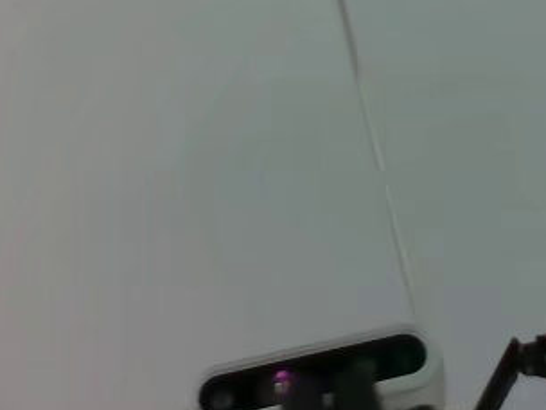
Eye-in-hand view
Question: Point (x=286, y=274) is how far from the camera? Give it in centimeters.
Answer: Looks like 82.0 centimeters.

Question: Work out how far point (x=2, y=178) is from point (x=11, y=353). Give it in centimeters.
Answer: Estimated: 13.0 centimeters.

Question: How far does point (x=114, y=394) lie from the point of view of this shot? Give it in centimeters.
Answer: The camera is 83.2 centimeters from point (x=114, y=394).

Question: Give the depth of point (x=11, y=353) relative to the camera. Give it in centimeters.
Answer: The depth is 84.5 centimeters.

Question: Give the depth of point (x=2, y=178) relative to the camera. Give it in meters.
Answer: Close to 0.854 meters.

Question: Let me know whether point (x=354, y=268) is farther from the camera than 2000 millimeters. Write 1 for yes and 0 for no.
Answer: 0

